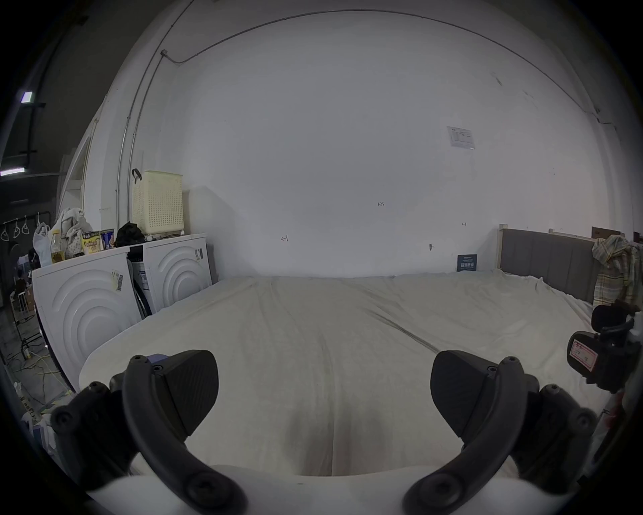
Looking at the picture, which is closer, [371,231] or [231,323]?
[231,323]

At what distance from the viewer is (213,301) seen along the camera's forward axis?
2.693ft

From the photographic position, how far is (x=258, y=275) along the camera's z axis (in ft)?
4.43

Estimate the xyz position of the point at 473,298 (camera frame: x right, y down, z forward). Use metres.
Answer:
(0.672, 0.179, 0.661)

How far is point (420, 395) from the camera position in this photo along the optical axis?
11.50 inches

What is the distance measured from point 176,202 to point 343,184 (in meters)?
1.25

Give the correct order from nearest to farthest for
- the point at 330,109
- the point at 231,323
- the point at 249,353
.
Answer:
the point at 249,353 < the point at 231,323 < the point at 330,109

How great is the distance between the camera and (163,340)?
47.0 cm

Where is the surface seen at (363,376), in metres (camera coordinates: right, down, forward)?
(0.094, 0.268, 0.374)

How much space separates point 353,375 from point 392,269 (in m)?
0.93

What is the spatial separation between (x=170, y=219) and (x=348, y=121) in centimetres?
143.2

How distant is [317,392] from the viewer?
33.7 centimetres

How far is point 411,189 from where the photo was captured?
3.592ft

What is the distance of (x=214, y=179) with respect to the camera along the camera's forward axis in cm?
127.2

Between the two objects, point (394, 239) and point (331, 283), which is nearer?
point (331, 283)

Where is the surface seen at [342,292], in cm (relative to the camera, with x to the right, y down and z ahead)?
(10.1, 16.5, 91.1)

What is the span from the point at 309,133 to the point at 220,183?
0.76 meters

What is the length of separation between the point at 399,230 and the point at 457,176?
1.948ft

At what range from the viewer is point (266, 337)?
54.3cm

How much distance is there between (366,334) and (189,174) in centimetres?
176.7

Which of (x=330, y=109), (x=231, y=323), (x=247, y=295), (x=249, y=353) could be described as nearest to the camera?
(x=249, y=353)

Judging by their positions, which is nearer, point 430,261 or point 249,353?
point 249,353

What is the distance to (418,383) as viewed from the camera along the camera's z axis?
326 millimetres
